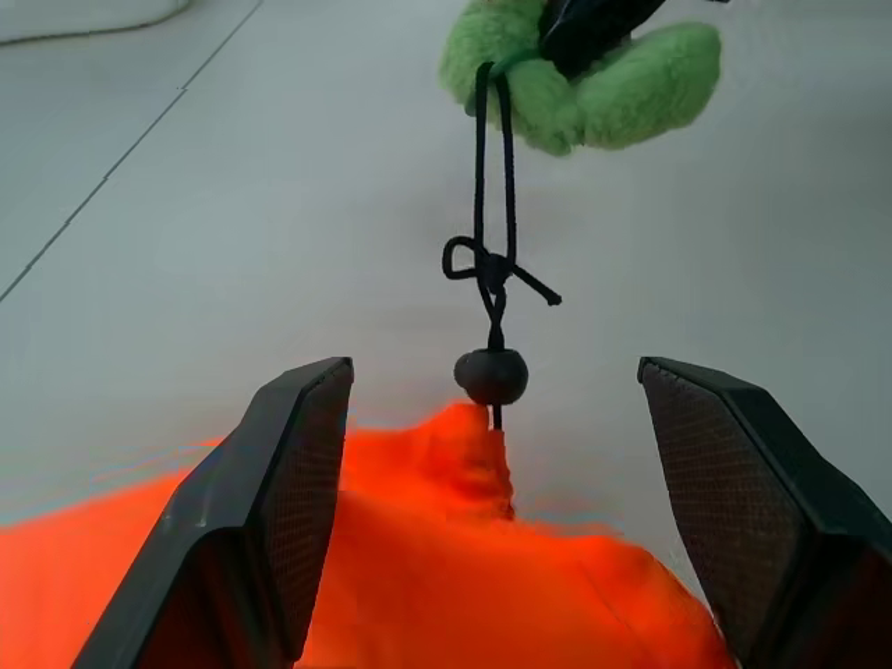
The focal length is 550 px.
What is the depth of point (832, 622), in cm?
6.0
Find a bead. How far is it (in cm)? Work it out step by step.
Pixel: (489, 374)
Edge pixels: (455, 378), (527, 378)
Apparent span = 527 - 455 = 72 px
Physical span ≈ 1.8 cm
Distance = focal length · physical span / apparent span = 550 · 1.8 / 72 = 13.8 cm
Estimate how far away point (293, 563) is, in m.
0.070
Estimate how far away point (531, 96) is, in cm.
13.7
